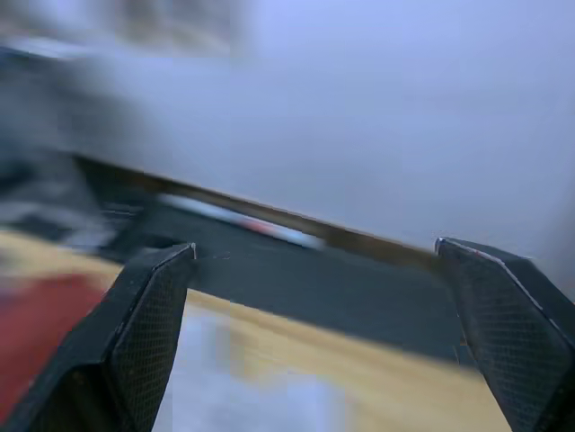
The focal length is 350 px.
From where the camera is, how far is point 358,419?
23.1 cm

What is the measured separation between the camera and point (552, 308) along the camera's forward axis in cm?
6.3

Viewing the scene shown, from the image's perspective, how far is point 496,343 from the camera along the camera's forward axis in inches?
3.00

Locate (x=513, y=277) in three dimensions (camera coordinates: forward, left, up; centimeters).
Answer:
(7.1, -4.6, -1.3)

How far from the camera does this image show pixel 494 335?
0.252 feet

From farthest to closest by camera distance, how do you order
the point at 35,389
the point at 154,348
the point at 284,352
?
1. the point at 284,352
2. the point at 154,348
3. the point at 35,389

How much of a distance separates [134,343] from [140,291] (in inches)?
0.40

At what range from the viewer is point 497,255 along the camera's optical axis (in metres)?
0.08

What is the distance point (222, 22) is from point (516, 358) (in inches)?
39.84

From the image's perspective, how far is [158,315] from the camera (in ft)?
0.25

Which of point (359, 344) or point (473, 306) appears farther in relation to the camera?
point (359, 344)

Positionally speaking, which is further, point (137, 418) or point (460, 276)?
point (460, 276)

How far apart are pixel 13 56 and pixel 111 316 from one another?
116.8 centimetres

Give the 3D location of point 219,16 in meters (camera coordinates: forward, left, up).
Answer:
(0.898, 0.178, 0.510)

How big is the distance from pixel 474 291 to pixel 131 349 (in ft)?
0.25

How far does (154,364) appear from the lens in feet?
0.24

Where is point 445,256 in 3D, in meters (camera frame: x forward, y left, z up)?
(0.101, -0.045, -0.012)

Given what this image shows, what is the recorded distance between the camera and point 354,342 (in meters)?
0.28

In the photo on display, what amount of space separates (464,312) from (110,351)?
0.272ft

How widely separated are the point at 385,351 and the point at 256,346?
0.327 feet

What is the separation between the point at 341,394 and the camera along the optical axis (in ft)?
0.80

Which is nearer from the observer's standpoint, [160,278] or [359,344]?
[160,278]

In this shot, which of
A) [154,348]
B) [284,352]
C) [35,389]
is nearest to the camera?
[35,389]
